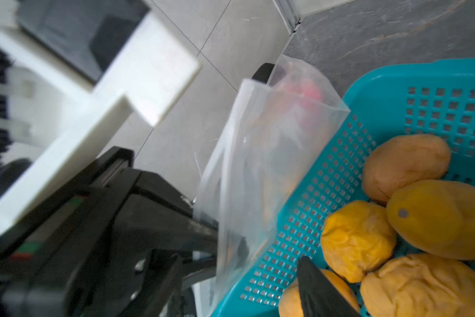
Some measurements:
My fingers reach the potato seen at [412, 158] once I move 7.0 in right, 0.2 in up and 4.3 in forward.
Along its own axes, the gripper should go toward the teal basket seen at [446, 98] by 7.4 in right and 2.4 in up.
The depth of the teal basket seen at [446, 98] is 6.6 in.
